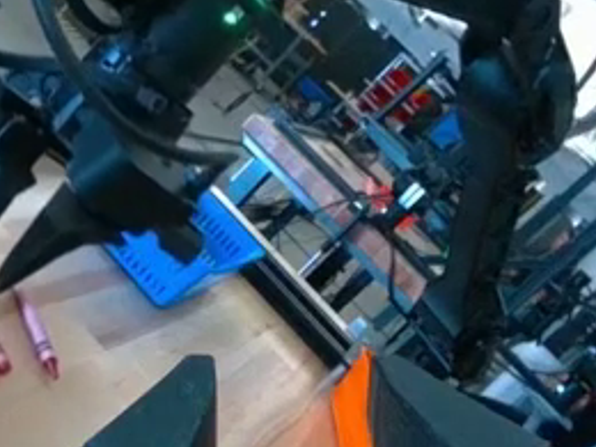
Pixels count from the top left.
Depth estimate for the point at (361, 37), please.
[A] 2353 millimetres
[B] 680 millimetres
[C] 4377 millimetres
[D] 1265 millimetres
[C] 4377 millimetres
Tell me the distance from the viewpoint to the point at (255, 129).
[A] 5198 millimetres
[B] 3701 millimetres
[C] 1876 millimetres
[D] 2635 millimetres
[C] 1876 millimetres
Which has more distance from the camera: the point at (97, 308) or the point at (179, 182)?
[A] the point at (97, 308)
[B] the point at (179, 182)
[A] the point at (97, 308)
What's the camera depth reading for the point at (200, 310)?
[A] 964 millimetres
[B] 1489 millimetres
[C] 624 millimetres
[C] 624 millimetres
